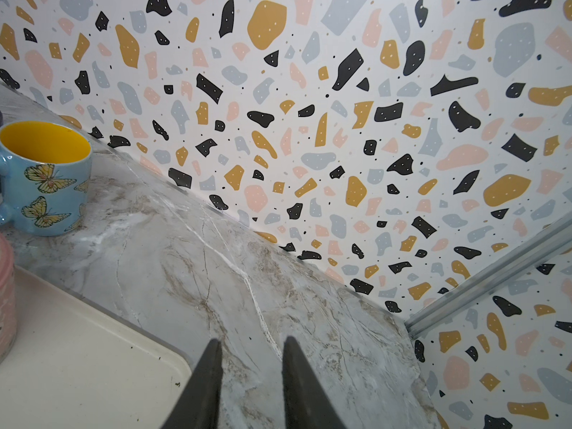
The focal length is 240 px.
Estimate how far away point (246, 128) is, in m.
0.47
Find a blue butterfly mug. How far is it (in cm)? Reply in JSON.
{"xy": [52, 143], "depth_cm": 31.4}
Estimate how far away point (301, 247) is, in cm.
57.6
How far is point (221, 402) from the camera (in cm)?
28.6
